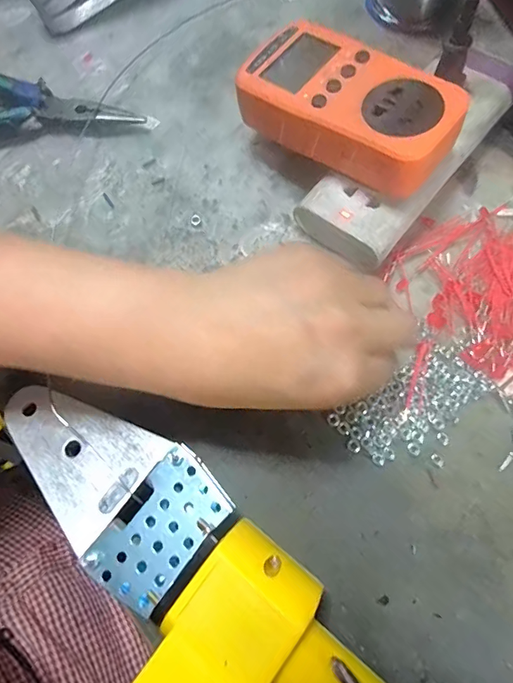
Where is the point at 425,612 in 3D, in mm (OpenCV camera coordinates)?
(86, 138, 213)

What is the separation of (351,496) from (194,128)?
0.269 meters

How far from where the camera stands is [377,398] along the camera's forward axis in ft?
0.792

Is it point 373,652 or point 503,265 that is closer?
point 373,652

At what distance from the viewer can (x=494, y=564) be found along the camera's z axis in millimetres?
220

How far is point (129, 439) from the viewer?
221 mm

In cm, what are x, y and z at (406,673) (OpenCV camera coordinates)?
(7.4, 16.4, 20.6)

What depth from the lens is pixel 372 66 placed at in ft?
0.777

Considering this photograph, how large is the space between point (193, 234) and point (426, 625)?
25.9 cm

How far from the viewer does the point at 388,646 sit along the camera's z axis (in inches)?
8.26

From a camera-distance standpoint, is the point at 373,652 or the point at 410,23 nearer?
the point at 373,652

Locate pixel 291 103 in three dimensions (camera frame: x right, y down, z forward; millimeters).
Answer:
(20, -136, 239)

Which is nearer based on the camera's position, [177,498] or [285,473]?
[177,498]

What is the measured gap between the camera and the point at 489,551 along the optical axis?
0.727 ft

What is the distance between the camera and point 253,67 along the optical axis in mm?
250

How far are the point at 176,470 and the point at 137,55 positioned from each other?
0.309 m

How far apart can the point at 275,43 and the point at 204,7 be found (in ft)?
0.400

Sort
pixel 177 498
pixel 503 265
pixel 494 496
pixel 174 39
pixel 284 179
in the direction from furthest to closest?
pixel 174 39 → pixel 284 179 → pixel 503 265 → pixel 494 496 → pixel 177 498

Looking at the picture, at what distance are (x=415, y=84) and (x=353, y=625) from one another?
28.9 centimetres

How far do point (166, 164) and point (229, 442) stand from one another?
19.6cm

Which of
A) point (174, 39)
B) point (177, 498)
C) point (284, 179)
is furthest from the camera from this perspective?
point (174, 39)

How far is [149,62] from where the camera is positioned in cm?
32.0

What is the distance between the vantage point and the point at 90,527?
8.08 inches
